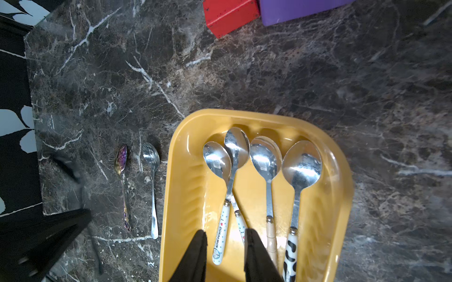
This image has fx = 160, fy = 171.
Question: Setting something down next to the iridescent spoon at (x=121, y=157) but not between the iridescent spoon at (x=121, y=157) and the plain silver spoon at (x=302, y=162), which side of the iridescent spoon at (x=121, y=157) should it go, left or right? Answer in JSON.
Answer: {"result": "left"}

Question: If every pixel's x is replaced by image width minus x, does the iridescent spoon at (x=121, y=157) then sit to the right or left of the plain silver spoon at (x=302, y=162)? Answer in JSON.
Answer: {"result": "right"}

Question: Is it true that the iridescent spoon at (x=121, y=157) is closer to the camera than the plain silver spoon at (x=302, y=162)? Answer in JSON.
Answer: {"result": "no"}

